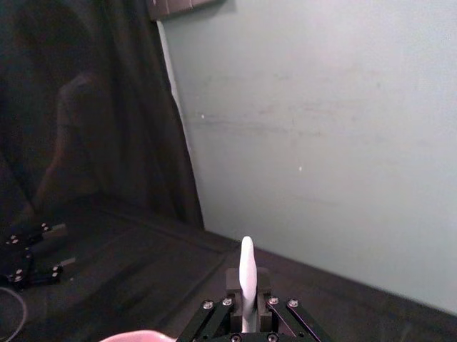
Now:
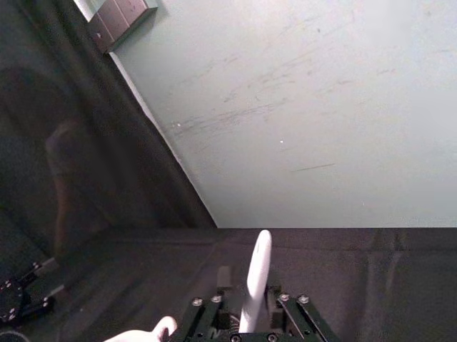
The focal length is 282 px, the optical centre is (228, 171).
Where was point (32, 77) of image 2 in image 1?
[72, 19]
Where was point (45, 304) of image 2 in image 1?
[54, 274]
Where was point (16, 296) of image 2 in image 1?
[24, 256]
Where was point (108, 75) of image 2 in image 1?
[149, 43]
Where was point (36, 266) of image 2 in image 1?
[45, 228]
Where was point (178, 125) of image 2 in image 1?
[202, 116]
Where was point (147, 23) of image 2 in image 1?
[210, 9]
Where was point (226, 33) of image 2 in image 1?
[287, 52]
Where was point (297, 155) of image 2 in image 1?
[309, 186]
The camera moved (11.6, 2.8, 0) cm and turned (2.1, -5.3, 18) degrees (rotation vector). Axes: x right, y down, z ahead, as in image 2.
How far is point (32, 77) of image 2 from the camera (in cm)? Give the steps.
Same point in image 1: (72, 19)
Lens distortion: small
With the camera's turn undone = (72, 19) rotated by (-2.1, 5.3, -18) degrees = (72, 87)
Disparity in x = 72 - 32 = 40 px
Pixels from centre = 72 - 228 = -156 px
Depth = (focal length · move right - pixels from centre · move ahead) / disparity = (282 · 11.6 - (-156) · 0) / 40 = (3271.2 - 0) / 40 = 3271.2 / 40 = 81.8 cm
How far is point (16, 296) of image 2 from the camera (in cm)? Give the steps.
Same point in image 1: (24, 256)
Lens distortion: small
With the camera's turn undone = (24, 256) rotated by (-2.1, 5.3, -18) degrees = (94, 315)
Disparity in x = 94 - 16 = 78 px
Pixels from centre = 94 - 228 = -134 px
Depth = (focal length · move right - pixels from centre · move ahead) / disparity = (282 · 11.6 - (-134) · 0) / 78 = (3271.2 - 0) / 78 = 3271.2 / 78 = 41.9 cm
